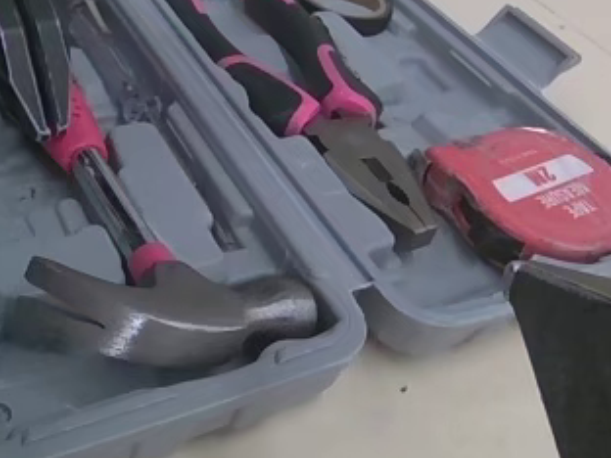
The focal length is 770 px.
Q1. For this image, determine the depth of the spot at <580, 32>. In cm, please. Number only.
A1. 40.3

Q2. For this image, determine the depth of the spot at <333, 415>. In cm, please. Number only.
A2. 20.1

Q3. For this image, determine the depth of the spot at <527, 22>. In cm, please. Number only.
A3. 31.7

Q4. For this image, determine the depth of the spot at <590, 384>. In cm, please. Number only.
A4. 8.7

